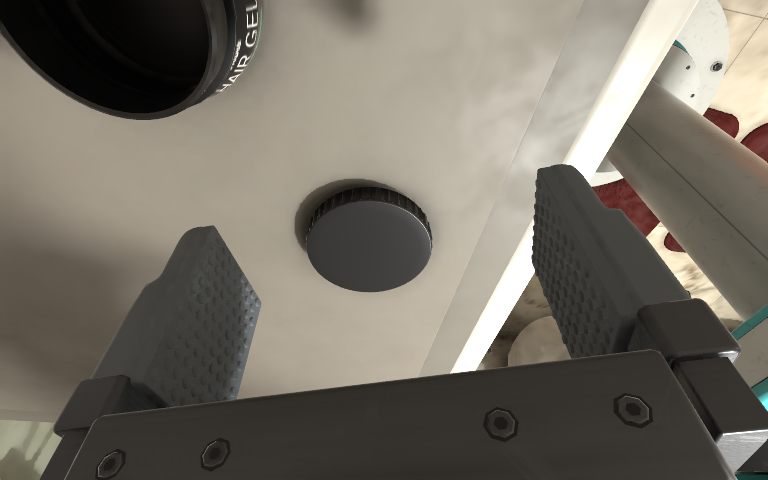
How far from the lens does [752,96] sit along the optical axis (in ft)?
3.54

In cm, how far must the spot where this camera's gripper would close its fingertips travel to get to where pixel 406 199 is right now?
10.0

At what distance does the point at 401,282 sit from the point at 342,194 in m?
0.07

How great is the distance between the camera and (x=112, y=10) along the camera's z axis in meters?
0.17

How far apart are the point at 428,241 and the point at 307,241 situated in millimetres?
69

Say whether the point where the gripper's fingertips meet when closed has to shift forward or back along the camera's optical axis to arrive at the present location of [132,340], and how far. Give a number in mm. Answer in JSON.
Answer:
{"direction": "back", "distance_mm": 38}

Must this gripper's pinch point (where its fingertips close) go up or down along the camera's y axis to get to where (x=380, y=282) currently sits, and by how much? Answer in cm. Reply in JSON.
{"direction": "down", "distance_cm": 2.5}

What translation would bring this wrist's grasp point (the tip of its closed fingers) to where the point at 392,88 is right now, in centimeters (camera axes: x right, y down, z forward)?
(0.5, -7.2, 5.9)

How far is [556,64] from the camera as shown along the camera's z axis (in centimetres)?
18.7

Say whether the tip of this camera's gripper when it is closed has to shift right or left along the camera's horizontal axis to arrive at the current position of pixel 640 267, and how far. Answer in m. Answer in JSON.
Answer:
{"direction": "right", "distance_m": 0.051}

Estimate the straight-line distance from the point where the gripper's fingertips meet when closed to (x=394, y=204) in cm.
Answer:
9.0

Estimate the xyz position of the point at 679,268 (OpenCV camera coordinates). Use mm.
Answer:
(1081, 104, 1506)

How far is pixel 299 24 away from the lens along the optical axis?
0.565ft

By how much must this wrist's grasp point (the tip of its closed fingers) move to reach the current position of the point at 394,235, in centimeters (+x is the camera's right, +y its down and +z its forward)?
(0.7, -0.4, 10.2)

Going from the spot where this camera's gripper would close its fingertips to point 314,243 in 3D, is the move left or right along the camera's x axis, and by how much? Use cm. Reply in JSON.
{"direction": "left", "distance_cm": 3.9}

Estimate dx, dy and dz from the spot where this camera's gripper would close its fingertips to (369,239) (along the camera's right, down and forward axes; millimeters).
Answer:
(-7, -2, 103)

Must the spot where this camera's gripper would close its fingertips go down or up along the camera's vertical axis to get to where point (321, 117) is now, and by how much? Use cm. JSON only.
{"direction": "up", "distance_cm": 6.1}

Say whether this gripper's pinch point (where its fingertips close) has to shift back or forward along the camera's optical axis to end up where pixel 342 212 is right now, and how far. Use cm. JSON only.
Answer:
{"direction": "forward", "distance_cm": 9.0}

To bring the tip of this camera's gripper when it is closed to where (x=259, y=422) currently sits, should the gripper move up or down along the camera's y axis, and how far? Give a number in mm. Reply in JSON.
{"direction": "down", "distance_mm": 28}

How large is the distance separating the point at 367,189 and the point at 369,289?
0.232 ft
